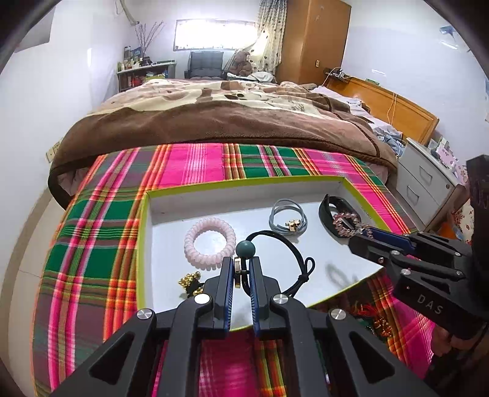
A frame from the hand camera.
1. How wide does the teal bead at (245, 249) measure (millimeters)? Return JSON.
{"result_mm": 13}
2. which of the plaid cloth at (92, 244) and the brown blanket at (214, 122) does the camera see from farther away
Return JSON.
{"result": "brown blanket"}
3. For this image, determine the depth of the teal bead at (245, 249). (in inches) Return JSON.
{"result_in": 5}
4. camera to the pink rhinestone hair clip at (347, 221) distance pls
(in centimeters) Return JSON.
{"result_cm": 16}
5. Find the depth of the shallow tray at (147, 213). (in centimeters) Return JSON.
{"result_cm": 18}
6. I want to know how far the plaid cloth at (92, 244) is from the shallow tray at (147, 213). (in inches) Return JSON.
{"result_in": 3}
